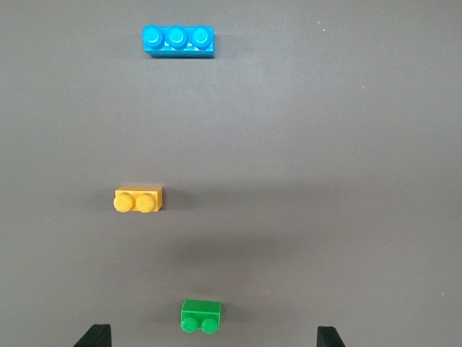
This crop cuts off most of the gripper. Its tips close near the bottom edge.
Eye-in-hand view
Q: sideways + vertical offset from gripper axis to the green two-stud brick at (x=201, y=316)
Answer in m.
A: Left 0.049 metres / down 0.156 metres
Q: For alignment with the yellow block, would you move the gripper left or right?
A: Left
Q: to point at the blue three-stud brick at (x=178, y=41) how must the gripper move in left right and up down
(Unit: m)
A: Left 0.069 metres / up 0.249 metres
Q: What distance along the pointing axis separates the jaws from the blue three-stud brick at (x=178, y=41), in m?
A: 0.320 metres
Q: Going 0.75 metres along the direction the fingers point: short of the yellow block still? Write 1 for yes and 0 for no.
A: 0
